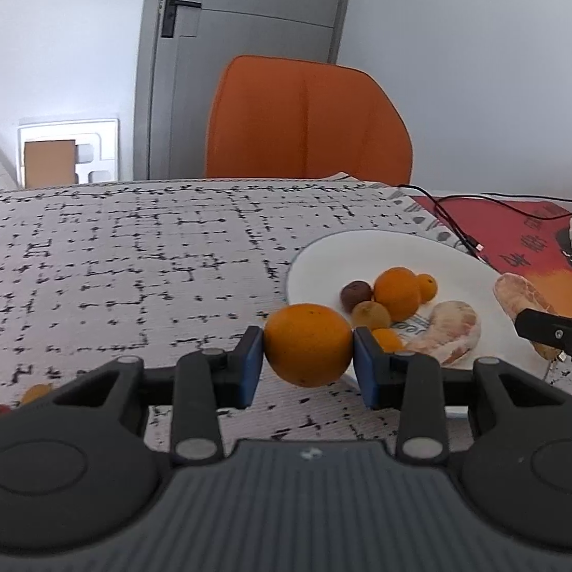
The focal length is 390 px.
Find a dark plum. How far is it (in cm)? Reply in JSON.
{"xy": [356, 295], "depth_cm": 28.6}
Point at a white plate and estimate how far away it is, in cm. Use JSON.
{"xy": [366, 256], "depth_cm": 33.3}
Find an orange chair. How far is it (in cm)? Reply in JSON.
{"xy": [309, 126], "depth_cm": 79.7}
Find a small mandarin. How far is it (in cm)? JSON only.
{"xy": [427, 287], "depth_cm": 31.2}
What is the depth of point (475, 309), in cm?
31.2
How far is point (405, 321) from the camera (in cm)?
29.6
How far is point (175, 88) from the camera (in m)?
1.44
